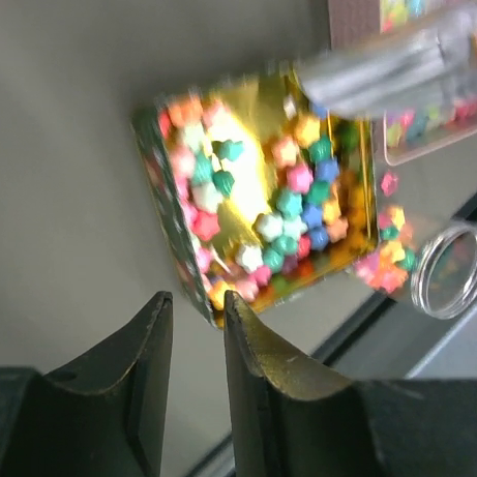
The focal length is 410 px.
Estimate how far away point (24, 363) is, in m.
0.303
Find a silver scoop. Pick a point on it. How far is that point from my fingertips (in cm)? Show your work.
Where the fingertips would meet: pixel (197, 301), depth ~ 14.9 cm
Silver scoop: pixel (450, 57), depth ~ 20.9 cm
Ahead = object depth - fingertip depth = 20.9 - 14.9 = 6.0 cm
Right of the fingertips ~ 13.3 cm
Down from the fingertips ~ -11.9 cm
Straight-line distance = sqrt(ahead**2 + right**2 + down**2) = sqrt(6.0**2 + 13.3**2 + (-11.9)**2) = 18.8 cm
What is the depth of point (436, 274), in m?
0.341
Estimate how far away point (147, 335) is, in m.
0.100
